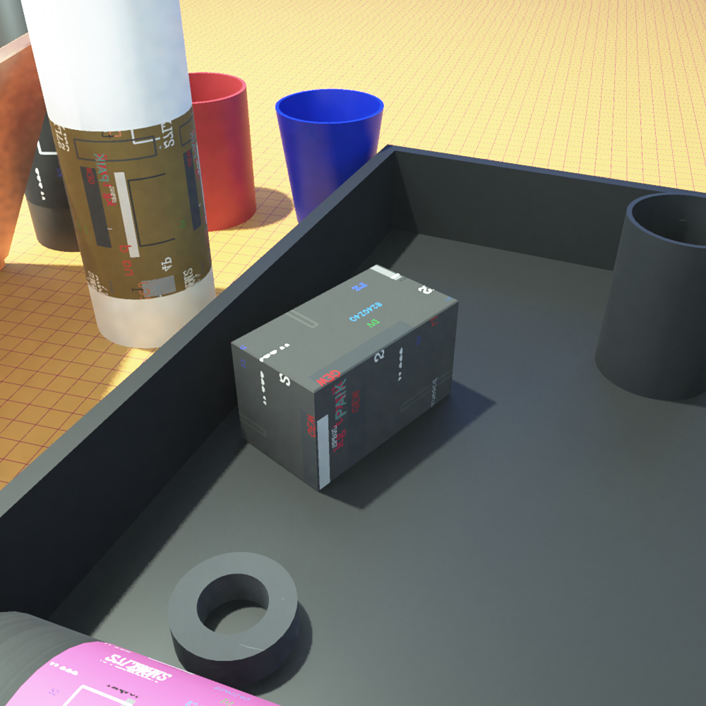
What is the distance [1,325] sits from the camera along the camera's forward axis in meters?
0.566

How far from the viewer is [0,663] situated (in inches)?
9.68

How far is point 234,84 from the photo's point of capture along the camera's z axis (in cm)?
68.5

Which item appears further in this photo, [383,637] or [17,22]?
[17,22]

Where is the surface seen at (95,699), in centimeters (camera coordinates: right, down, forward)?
(-7.7, 10.3, 23.0)

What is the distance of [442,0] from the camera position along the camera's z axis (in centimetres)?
148.8

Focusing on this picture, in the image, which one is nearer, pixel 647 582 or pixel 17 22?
pixel 647 582

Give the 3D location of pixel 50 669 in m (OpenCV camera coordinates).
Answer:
(-0.095, 0.099, 0.242)

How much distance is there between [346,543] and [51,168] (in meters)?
0.405

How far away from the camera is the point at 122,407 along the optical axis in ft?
1.227

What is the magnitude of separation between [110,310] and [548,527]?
320mm

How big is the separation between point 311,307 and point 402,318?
0.053 meters

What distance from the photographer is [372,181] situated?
61.2cm

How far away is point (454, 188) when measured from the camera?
0.640 metres

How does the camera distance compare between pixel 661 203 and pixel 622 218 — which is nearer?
pixel 661 203

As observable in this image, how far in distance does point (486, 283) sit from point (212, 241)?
0.789 feet

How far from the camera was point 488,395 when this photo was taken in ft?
1.617
